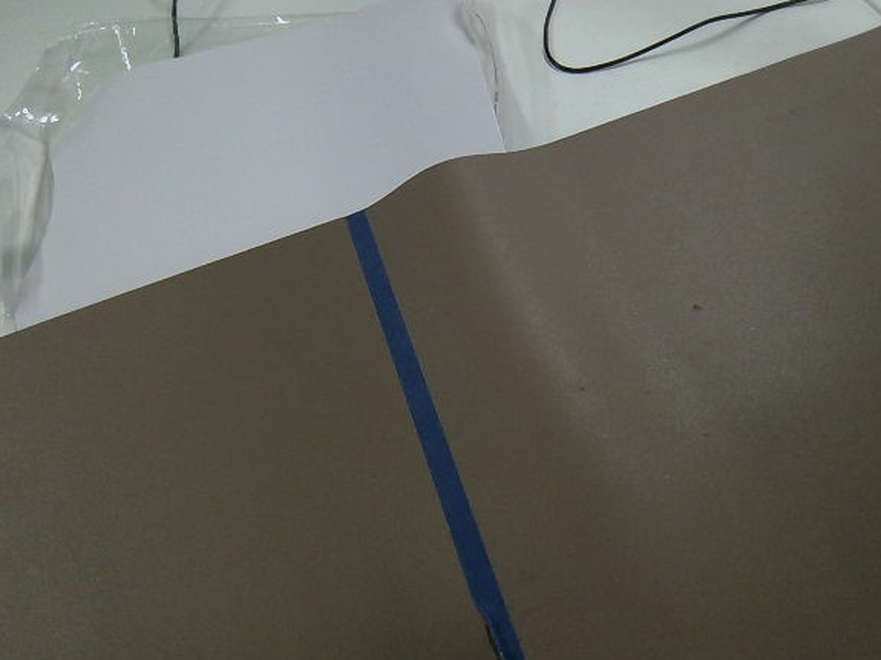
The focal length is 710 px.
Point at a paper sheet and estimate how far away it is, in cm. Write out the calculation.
Pixel: (209, 155)
Endpoints: (54, 207), (478, 59)
Apparent size = sqrt((478 - 54)^2 + (207 - 59)^2) = 449 px
Real size: about 32.9 cm
Depth = focal length * real size / apparent size = 710 * 32.9 / 449 = 52.0 cm
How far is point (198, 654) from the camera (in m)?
0.252
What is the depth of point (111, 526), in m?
0.281
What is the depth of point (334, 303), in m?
0.321
